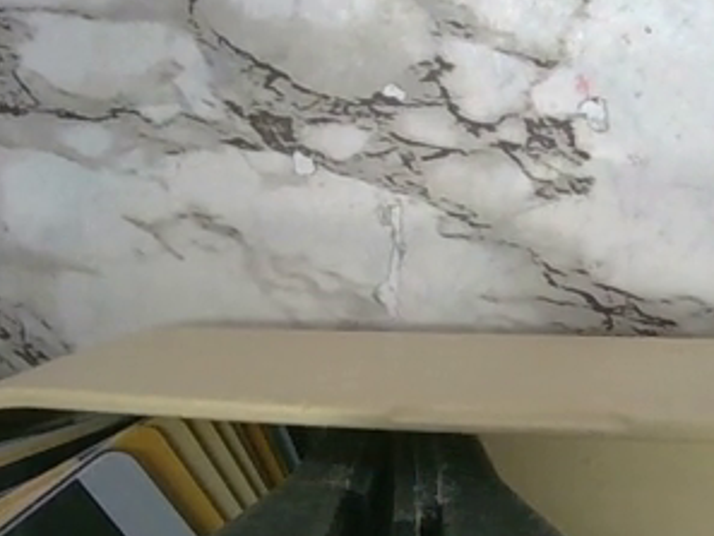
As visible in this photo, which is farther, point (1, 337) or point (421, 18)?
point (1, 337)

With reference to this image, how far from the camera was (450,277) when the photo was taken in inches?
6.00

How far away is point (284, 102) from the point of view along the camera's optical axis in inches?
6.16

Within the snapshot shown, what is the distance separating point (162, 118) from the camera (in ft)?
0.54

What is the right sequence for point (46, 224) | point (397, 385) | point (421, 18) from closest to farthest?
point (397, 385) → point (421, 18) → point (46, 224)

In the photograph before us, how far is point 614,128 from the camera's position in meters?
0.14

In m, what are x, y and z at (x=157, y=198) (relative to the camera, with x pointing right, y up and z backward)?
(-0.031, 0.011, -0.166)

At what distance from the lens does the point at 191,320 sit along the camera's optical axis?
0.17m

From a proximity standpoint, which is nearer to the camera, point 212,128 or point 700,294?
point 700,294

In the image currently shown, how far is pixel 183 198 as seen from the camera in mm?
165

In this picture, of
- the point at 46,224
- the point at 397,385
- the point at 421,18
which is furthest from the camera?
the point at 46,224

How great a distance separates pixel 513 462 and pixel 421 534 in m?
0.06

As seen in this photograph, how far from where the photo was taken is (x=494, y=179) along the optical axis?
148mm

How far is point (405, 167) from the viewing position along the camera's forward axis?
0.15 m

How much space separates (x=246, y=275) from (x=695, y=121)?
0.233 feet

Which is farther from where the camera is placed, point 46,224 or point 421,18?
point 46,224

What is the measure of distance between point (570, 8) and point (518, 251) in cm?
3.4

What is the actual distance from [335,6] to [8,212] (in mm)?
66

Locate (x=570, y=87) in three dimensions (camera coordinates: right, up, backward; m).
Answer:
(0.030, 0.025, -0.142)

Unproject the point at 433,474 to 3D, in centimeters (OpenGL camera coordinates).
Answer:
(0.8, -2.2, -10.8)

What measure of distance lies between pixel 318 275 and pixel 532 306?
33 mm

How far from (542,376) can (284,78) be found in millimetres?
61

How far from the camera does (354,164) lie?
154mm
